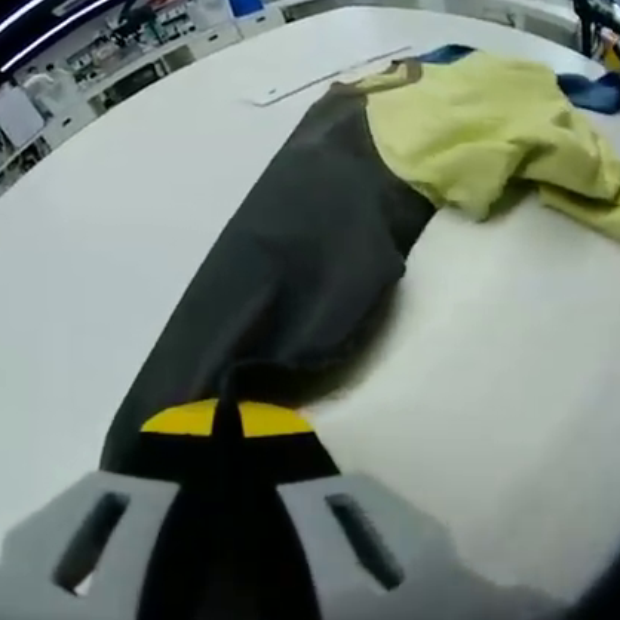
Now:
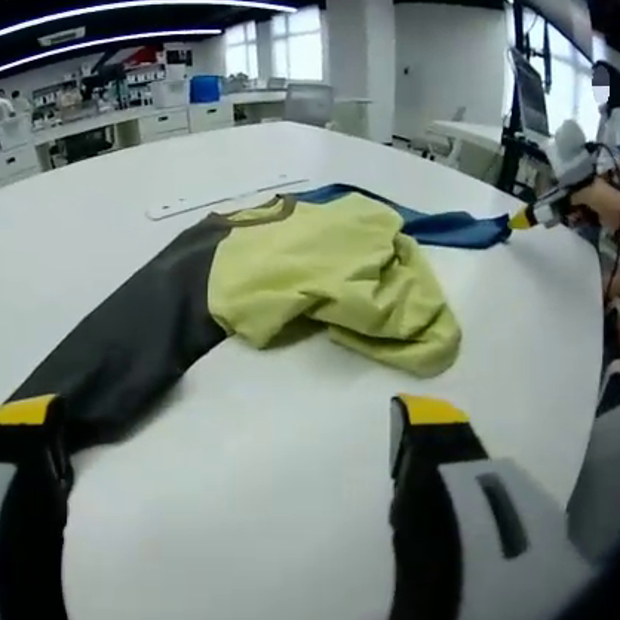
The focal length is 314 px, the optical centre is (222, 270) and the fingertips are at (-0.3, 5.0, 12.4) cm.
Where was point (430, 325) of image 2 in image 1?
out of view
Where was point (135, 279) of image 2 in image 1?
[278, 163]
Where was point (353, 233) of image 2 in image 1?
[514, 80]
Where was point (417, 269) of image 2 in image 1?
[585, 124]
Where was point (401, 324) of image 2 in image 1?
[606, 181]
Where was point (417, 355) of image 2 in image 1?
out of view
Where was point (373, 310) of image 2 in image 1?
[588, 160]
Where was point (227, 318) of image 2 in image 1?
[433, 182]
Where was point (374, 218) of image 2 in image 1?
[522, 65]
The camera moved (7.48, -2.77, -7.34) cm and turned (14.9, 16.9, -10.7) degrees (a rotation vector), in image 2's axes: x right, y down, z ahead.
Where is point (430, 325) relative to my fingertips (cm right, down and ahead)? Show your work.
Match in image 1: out of view, so can't triangulate
Depth by eye ≈ 21.1 cm
Right of the camera ≈ 16.9 cm
Down from the camera ≈ 4.5 cm
From the fingertips = (right, down, depth) - fingertips = (16.9, 4.5, 21.1) - (-0.3, 5.0, 12.4) = (17.2, -0.5, 8.7) cm
Between the fingers? no
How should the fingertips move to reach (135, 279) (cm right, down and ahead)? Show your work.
Match in image 1: (278, 163)
Lens distortion: too large to triangulate
Depth by eye ≈ 32.8 cm
Right of the camera ≈ -9.4 cm
Down from the camera ≈ 1.0 cm
From the fingertips = (right, down, depth) - fingertips = (-9.4, 1.0, 32.8) - (-0.3, 5.0, 12.4) = (-9.1, -4.0, 20.4) cm
Between the fingers? no
